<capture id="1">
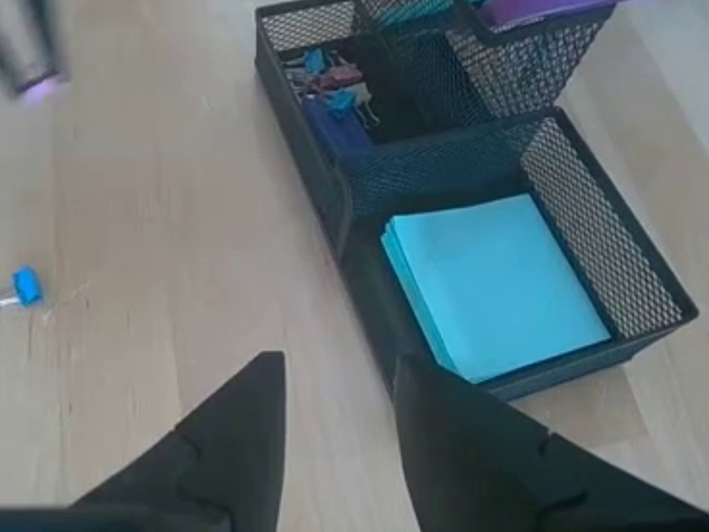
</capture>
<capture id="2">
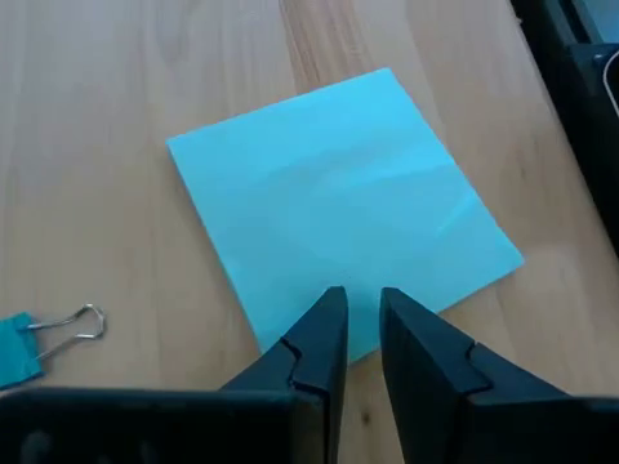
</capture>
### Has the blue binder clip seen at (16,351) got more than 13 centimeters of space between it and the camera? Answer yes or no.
no

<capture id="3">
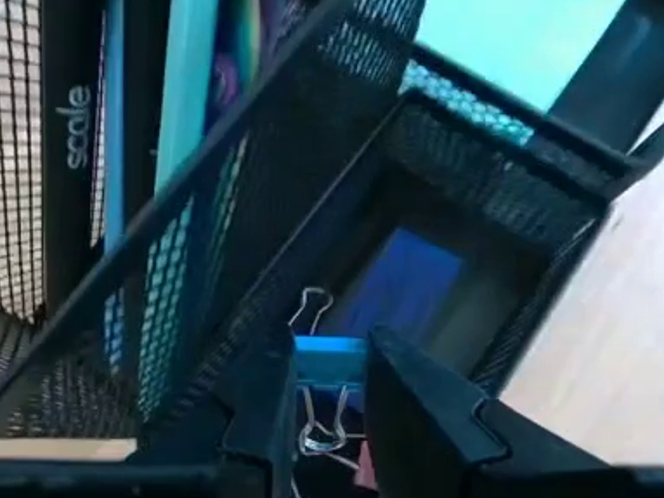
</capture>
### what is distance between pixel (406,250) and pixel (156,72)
9.1 centimeters

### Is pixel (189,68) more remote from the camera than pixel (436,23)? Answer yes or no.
no

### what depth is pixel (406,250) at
16.1 centimeters

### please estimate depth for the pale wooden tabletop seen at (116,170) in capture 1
28.7 centimeters

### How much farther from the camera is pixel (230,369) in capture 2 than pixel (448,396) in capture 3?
2.1 centimeters

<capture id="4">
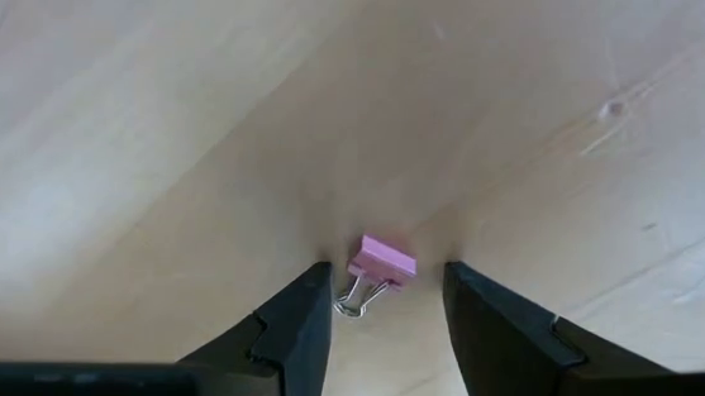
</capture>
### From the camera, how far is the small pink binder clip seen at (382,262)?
10.4 centimeters

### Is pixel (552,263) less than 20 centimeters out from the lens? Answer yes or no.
yes

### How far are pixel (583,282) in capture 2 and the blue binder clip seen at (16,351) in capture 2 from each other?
14.5 centimeters

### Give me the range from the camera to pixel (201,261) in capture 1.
27.1 centimeters

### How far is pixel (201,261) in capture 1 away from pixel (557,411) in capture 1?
16.3 centimeters

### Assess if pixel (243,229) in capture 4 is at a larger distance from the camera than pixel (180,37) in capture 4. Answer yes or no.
yes

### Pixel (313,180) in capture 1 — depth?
28.9 centimeters

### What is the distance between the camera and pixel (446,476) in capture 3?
6.3 centimeters

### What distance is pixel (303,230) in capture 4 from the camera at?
10.6 centimeters

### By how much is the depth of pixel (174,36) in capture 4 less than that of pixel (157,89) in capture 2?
3.0 centimeters

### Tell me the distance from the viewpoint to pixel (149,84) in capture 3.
9.1 centimeters

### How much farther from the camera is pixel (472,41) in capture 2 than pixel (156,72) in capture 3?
5.0 centimeters

